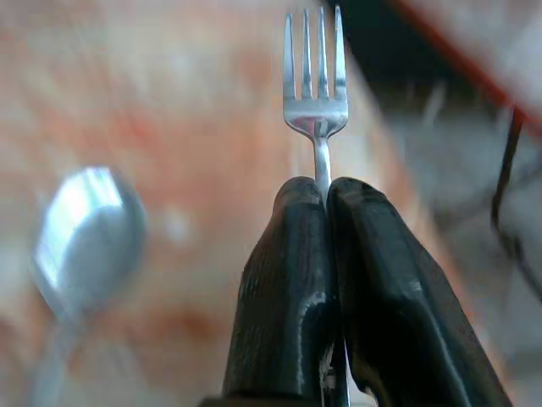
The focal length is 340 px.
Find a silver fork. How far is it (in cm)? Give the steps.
Location: (317, 118)
Edges: (284, 108), (347, 104)
Apparent size = sqrt((347 - 284)**2 + (108 - 104)**2) = 63 px
Real size ~ 2.2 cm
Distance from the camera = focal length * real size / apparent size = 340 * 2.2 / 63 = 11.9 cm
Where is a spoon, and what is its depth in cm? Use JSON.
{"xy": [89, 248], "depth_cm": 13.7}
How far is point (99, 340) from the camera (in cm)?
11.8
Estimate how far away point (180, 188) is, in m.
0.17
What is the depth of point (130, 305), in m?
0.13
